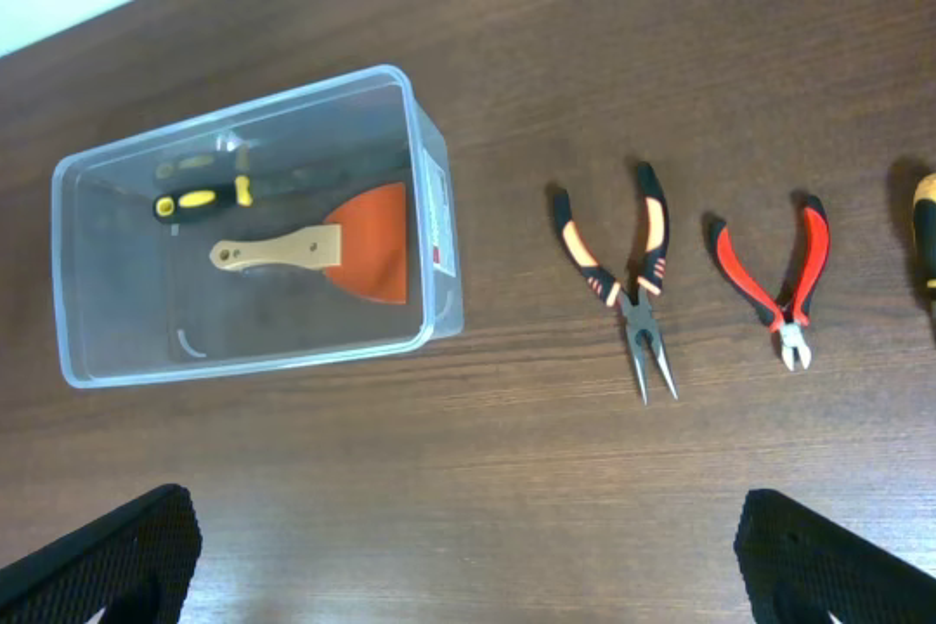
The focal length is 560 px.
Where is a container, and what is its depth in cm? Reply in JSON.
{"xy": [165, 319], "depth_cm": 52.9}
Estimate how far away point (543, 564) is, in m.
0.410
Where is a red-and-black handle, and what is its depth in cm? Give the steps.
Position in the image: (604, 285)
Edges: (553, 197), (613, 303)
Size in pixels = √((613 − 553)² + (303 − 197)²) = 122 px
Physical size ≈ 8.9 cm
Distance = focal length × physical size / size in pixels = 560 × 8.9 / 122 = 40.9 cm
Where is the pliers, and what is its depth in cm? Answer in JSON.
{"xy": [642, 330], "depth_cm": 38.8}
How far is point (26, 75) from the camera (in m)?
0.612
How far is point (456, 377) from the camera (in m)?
0.438
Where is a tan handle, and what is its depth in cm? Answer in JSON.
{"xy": [307, 250], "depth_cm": 46.3}
